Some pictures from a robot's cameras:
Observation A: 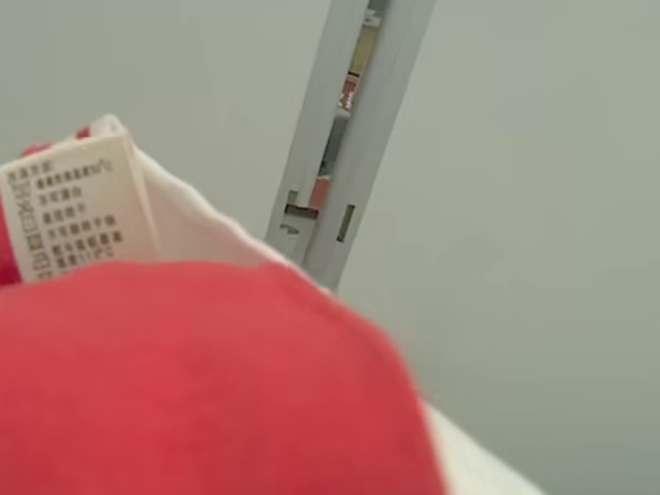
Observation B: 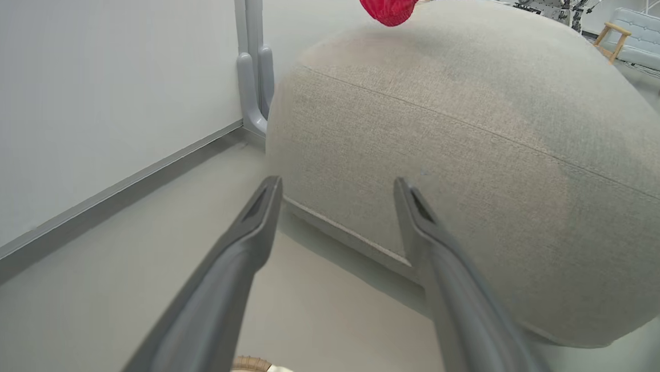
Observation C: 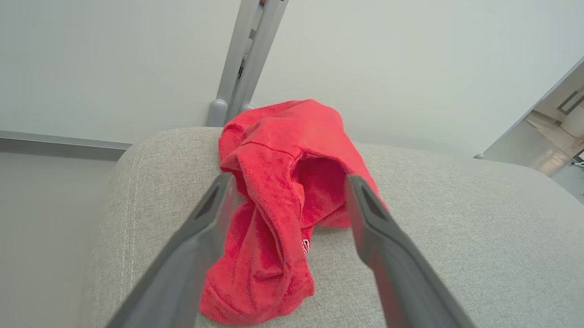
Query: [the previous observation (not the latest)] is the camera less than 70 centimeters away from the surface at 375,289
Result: Yes.
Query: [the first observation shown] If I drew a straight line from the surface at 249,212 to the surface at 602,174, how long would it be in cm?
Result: Approximately 34.2 centimeters.
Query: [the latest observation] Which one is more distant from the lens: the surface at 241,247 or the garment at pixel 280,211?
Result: The surface at 241,247.
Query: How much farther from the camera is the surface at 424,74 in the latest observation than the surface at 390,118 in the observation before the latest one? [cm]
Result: 40.2 centimeters.
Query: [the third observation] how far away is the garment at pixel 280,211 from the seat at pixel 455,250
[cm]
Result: Approximately 25.4 centimeters.
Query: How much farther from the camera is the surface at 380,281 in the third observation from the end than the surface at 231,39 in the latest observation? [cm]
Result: 21.3 centimeters.
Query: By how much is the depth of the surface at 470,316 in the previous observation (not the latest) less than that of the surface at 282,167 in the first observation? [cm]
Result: 60.9 centimeters.
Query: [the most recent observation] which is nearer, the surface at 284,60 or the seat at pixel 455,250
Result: The seat at pixel 455,250.
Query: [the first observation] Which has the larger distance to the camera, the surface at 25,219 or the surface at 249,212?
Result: The surface at 249,212.
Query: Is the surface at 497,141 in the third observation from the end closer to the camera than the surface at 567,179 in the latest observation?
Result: Yes.
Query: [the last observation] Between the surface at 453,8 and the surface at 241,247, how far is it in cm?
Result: Approximately 69.4 centimeters.
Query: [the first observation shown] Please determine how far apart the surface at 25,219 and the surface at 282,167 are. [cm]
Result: Approximately 56.3 centimeters.
